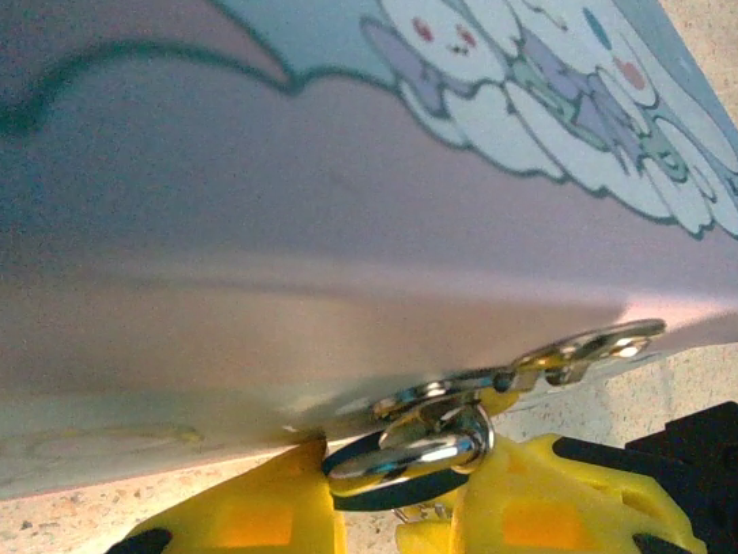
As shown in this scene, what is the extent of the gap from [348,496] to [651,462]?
92 millimetres

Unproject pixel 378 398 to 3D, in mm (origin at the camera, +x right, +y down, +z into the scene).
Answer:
(1, 16, 70)

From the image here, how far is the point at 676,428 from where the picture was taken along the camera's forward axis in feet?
0.517

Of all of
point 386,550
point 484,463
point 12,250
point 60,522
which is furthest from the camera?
point 386,550

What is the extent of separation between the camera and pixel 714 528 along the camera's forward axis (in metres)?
0.127

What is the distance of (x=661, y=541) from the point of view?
59mm

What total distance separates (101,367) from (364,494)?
0.051 m

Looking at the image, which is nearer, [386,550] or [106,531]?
[106,531]

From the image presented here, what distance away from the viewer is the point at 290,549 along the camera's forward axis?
0.061m

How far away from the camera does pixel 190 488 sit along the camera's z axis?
0.151m

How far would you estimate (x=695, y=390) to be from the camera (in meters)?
0.384

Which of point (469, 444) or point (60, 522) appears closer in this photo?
point (469, 444)

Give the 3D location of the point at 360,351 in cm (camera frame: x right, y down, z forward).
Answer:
(-0.1, 0.7, 5.0)

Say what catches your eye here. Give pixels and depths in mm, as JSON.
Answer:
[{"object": "padlock", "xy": [412, 446], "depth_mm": 69}, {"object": "lilac cartoon-printed tin", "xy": [364, 158], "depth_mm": 42}]

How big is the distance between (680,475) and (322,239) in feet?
0.447

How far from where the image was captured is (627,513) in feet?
0.214

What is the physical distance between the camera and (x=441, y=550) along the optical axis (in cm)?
11.8

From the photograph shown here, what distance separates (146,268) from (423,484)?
64mm
